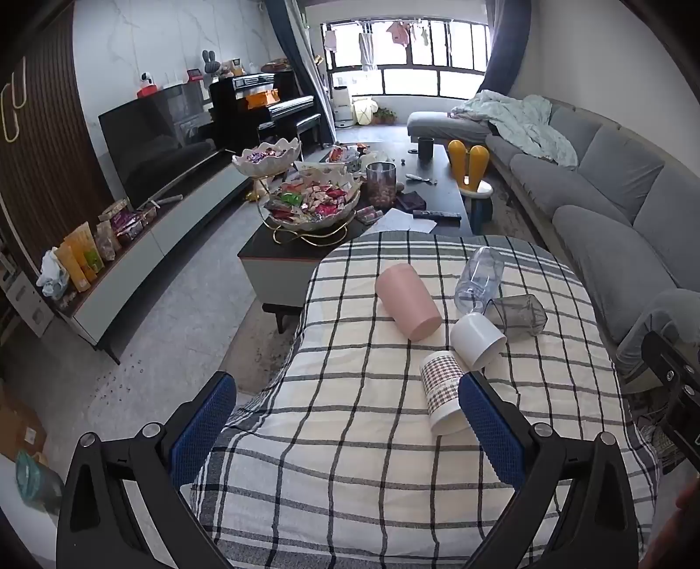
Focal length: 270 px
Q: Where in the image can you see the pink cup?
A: (408, 302)
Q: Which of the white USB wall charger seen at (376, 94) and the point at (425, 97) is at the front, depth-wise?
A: No white USB wall charger in this image
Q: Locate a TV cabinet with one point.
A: (166, 237)
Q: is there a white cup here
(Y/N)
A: Y
